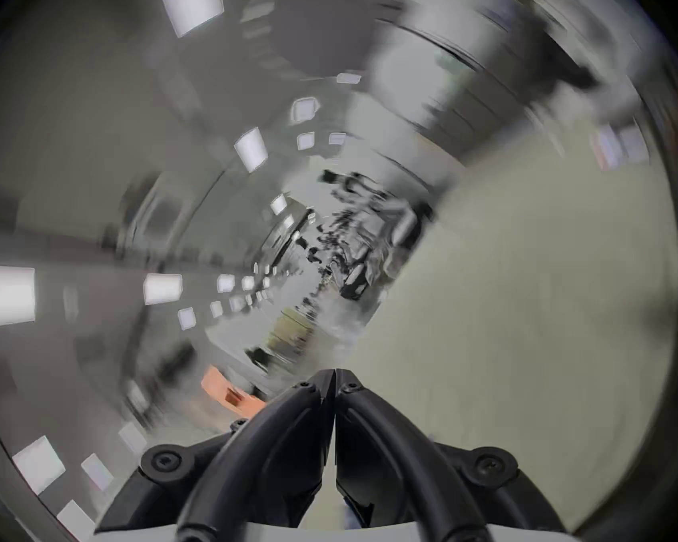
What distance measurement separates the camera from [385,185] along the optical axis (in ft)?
13.87

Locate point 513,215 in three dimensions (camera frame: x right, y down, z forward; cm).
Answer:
(44.8, -14.3, 46.0)

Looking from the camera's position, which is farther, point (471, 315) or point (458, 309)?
point (458, 309)

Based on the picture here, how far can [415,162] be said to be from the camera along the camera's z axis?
9.989ft

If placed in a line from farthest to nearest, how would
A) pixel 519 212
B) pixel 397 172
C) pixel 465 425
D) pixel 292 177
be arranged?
pixel 292 177, pixel 397 172, pixel 519 212, pixel 465 425

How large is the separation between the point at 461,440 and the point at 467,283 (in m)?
0.38

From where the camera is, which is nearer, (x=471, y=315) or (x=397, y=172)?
(x=471, y=315)

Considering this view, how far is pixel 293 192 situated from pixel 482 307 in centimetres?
646.3

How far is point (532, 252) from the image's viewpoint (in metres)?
0.34

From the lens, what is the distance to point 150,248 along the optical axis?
103.80 inches

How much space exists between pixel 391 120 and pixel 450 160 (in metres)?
0.92

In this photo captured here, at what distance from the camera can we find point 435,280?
28.23 inches

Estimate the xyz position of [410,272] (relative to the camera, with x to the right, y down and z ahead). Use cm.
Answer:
(32.9, 0.8, 100.9)

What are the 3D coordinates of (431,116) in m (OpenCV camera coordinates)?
(0.504, -0.832, 0.981)

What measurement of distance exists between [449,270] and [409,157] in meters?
2.98

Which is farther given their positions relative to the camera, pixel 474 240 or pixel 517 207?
pixel 474 240

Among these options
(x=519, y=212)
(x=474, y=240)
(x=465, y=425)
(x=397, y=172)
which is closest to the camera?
(x=465, y=425)

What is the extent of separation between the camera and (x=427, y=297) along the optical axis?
703 millimetres

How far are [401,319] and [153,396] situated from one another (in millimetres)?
8135

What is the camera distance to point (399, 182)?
3839 millimetres

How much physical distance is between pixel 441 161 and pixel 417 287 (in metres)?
2.64

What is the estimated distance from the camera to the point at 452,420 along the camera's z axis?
12.21 inches

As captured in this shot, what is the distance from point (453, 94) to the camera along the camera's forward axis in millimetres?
758
